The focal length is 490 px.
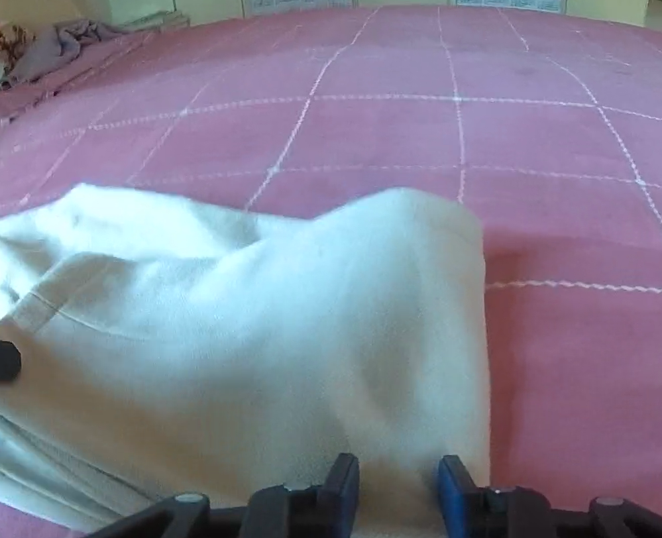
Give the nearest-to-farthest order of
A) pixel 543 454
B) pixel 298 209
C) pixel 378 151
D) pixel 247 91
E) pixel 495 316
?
pixel 543 454 → pixel 495 316 → pixel 298 209 → pixel 378 151 → pixel 247 91

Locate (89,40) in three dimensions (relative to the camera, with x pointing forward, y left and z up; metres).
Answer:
(1.179, 0.692, 0.664)

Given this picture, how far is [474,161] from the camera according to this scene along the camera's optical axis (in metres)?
0.368

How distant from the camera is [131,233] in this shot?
32.7 centimetres

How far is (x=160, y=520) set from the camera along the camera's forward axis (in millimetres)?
79

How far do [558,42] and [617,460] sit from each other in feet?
2.664

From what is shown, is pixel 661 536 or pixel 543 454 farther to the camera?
pixel 543 454

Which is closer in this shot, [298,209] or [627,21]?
[298,209]

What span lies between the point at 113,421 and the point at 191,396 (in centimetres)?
3.1

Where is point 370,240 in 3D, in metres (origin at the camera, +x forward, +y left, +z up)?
(0.219, -0.017, 0.013)

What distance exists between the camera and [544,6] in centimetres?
152.3

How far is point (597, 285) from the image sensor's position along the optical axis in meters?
0.240

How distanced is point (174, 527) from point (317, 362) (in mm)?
98

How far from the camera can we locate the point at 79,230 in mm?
347

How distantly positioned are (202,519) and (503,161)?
348 mm

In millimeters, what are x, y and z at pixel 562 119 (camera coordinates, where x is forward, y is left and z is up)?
(422, -211, 150)

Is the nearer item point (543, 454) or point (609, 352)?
point (543, 454)

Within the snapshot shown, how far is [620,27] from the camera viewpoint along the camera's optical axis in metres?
0.984

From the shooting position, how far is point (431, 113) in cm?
44.7

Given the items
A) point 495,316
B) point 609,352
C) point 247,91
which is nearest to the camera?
point 609,352

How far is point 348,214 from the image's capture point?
245 mm

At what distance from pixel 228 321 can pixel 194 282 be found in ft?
0.120

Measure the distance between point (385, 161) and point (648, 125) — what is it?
0.281m
